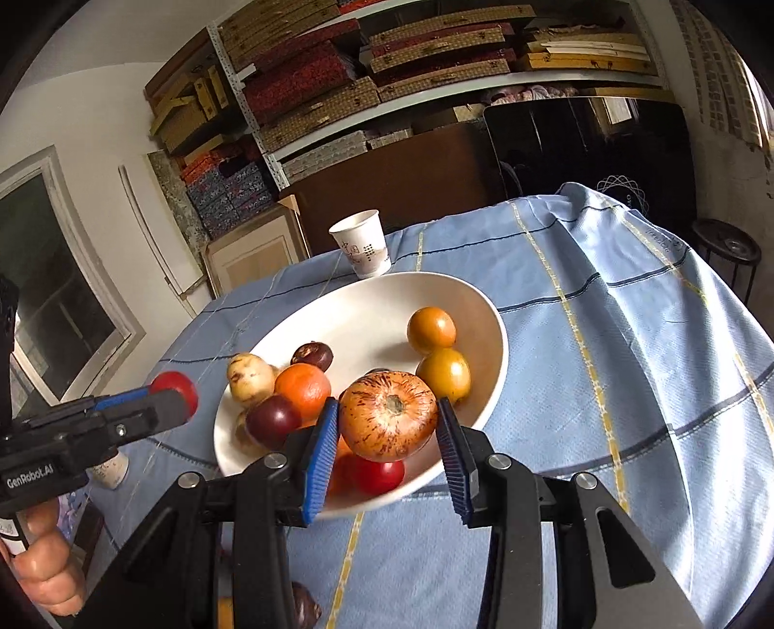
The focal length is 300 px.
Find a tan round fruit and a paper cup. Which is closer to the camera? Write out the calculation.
Tan round fruit: pixel (444, 370), depth ≈ 18.2 cm
Paper cup: pixel (358, 234), depth ≈ 37.6 cm
Depths: 18.2 < 37.6
Closer: tan round fruit
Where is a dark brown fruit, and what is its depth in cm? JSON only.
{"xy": [318, 354], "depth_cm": 26.7}
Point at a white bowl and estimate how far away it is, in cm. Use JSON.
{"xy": [364, 317], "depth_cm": 32.1}
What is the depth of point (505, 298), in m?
0.278
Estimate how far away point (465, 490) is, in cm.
7.2
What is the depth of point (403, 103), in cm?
91.2
